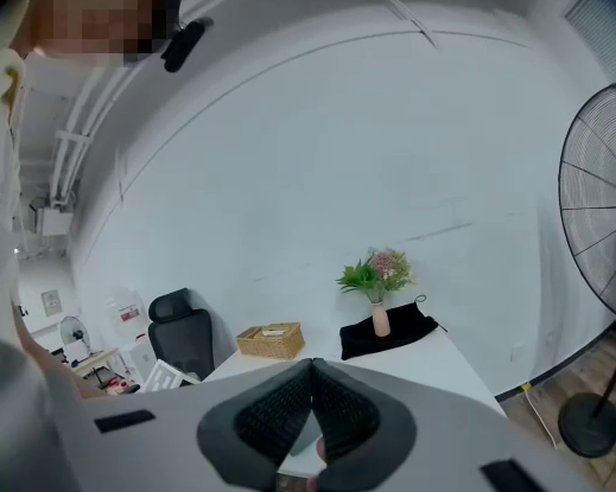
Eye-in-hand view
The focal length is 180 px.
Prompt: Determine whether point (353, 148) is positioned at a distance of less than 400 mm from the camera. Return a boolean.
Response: False

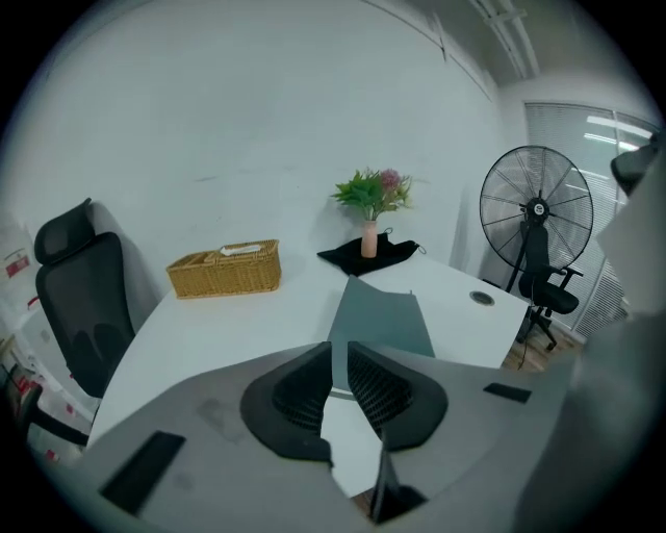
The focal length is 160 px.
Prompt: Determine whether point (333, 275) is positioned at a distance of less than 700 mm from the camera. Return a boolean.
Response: True

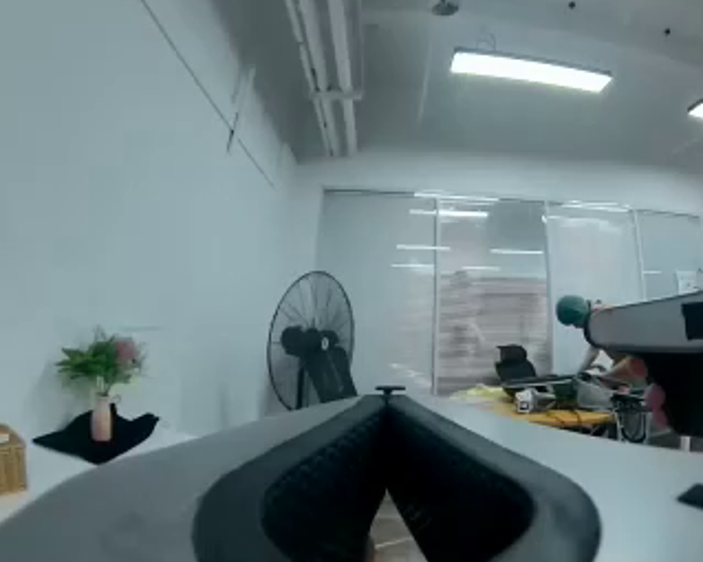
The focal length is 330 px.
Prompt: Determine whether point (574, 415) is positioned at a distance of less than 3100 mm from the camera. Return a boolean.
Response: True

